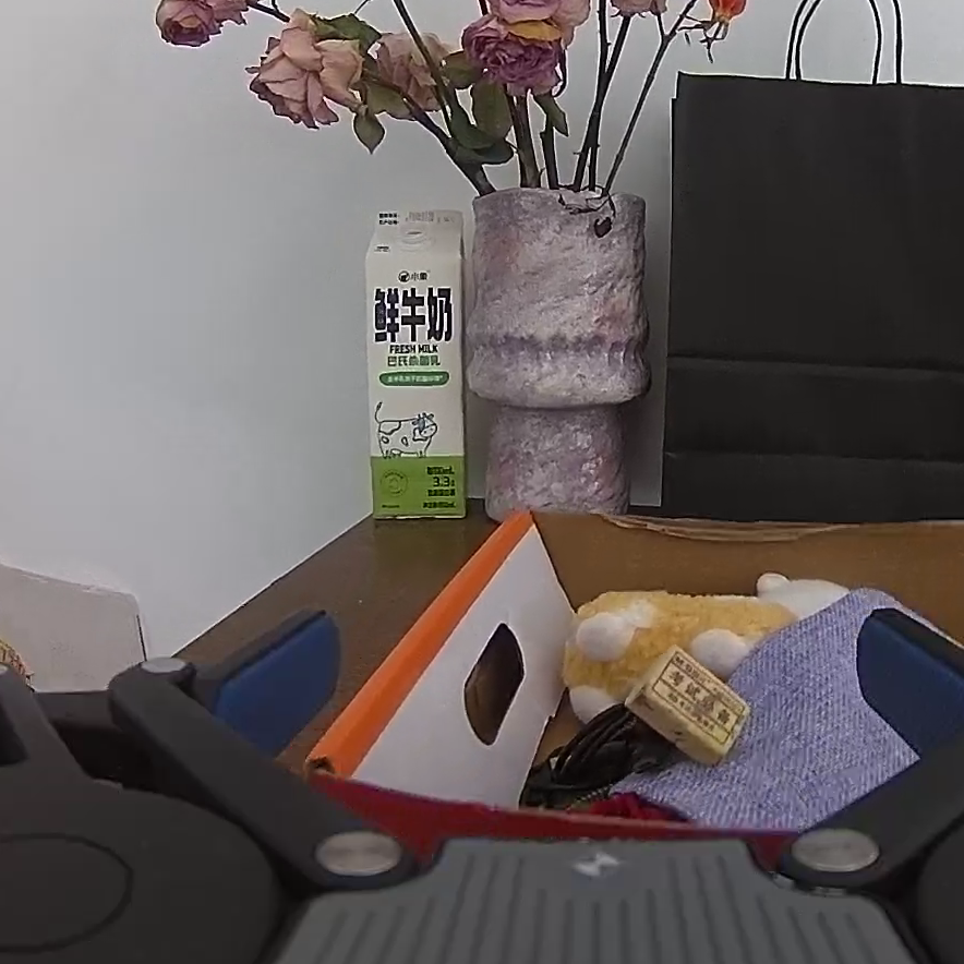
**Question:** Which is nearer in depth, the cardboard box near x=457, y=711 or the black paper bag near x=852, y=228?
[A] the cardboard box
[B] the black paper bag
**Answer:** A

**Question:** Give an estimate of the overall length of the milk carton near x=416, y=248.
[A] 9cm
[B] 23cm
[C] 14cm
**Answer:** B

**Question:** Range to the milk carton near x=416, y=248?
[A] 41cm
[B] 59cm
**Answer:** B

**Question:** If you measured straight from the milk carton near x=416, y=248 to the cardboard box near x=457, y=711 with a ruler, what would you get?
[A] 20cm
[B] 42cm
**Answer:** B

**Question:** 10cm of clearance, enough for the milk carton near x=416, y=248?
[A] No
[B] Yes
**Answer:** B

